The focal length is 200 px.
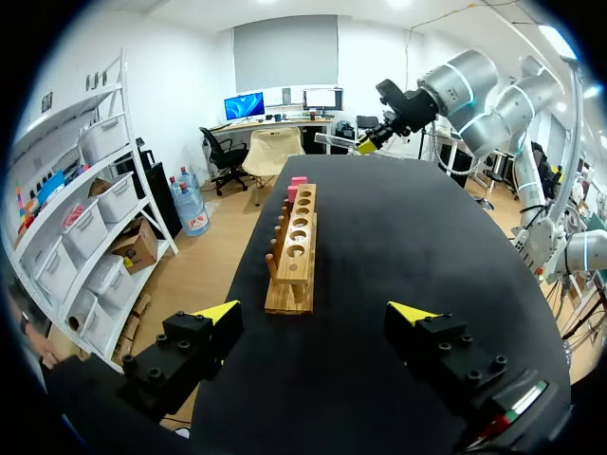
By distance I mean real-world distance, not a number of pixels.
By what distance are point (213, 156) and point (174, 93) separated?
1000 millimetres

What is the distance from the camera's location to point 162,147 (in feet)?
5.134

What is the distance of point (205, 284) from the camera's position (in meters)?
1.197

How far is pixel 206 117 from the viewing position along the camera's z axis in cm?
213.2

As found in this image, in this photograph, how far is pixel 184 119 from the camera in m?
1.768

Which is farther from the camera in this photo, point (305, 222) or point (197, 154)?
point (197, 154)

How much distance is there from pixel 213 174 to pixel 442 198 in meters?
2.891

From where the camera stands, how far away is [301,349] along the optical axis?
0.226 metres

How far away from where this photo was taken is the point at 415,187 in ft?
1.943

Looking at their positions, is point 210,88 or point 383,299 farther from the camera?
point 210,88

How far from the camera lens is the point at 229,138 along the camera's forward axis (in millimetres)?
2229

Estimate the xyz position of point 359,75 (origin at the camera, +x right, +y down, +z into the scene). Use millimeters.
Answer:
(674, -2244, 2159)

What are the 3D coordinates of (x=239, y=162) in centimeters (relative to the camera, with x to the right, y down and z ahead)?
(-82.7, -78.0, 205.2)

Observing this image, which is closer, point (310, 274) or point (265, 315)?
point (265, 315)

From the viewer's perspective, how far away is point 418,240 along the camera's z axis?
15.17 inches

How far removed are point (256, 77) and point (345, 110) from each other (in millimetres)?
1415

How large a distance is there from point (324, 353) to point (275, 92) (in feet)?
10.107
